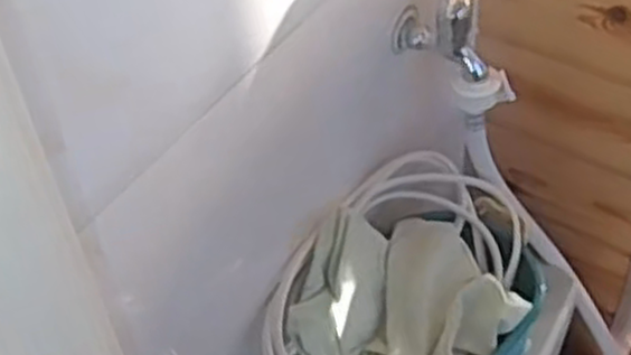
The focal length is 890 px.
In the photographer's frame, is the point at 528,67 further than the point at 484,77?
Yes

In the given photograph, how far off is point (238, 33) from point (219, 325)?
34.7cm

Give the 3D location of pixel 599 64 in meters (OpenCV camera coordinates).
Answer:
(0.264, -0.105, 0.835)

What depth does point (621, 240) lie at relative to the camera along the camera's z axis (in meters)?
0.963

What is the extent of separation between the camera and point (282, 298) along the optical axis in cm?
71.6

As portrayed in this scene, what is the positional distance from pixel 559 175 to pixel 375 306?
29.8cm

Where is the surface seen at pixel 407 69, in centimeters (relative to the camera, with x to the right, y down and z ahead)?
(8.9, -10.4, 86.1)

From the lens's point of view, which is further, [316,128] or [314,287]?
[316,128]

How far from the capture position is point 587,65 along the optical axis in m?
0.842

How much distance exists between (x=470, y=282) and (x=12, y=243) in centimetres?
44.5

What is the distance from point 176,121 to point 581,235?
610 mm

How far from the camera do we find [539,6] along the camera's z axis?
830 mm

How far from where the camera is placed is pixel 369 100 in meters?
0.838

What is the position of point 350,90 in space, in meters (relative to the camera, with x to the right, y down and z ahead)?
(0.033, -0.081, 0.826)

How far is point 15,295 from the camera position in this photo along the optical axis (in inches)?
17.40

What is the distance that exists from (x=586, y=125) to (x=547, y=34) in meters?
0.108

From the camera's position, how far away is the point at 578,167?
0.928m

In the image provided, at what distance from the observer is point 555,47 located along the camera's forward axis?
2.777ft

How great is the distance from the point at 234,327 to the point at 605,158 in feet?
1.344

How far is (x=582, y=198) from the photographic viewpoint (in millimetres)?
950
